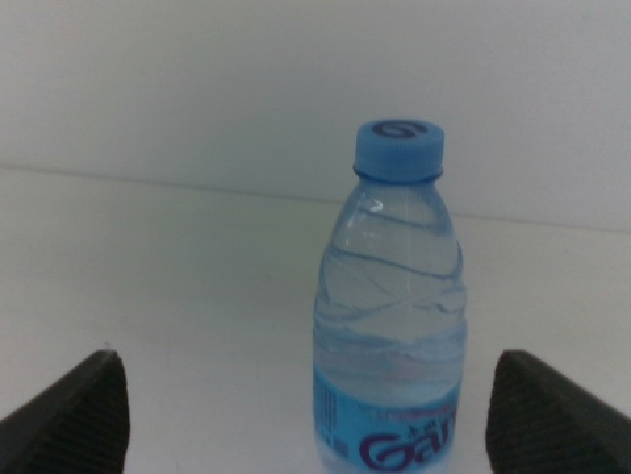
The distance from the gripper fingertips to the bottle near 392,303 is what?
A: 12.2 centimetres B: 6.0 centimetres
Answer: A
